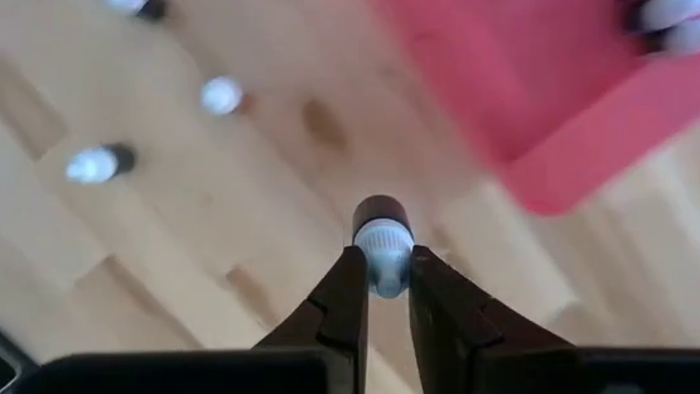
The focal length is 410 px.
What's the z-distance of the spot at pixel 526,251 from the camera (mm)? Just the number. 270
is the camera less than 100 millimetres away from the spot at pixel 189,68 no
Roughly how far is the spot at pixel 189,68 from the spot at pixel 455,56 in the actual scene (mm)? Just the number. 156
At what distance from the camera does the spot at pixel 384,46 appear (mm)? Just the number. 237
Find out if the spot at pixel 346,287 is farther than 50 millimetres from the camera yes
Compute the depth of the spot at pixel 76,68 in camera coordinates. Measure in mm. Just the number. 233
Looking at this photo, what's the depth of the spot at pixel 119,30 (mm)? Just the number. 229
